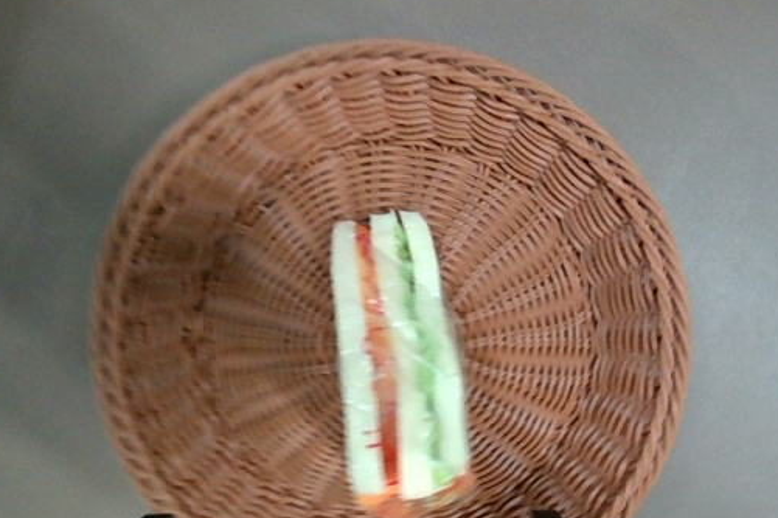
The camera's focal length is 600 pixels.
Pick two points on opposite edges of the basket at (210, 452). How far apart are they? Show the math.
True size ≈ 28.8 cm
Edge pixels: (93, 334), (690, 334)
Size in the image = 690 - 93 = 597 px
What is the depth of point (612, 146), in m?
0.270
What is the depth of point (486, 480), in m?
0.341
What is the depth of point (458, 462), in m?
0.229
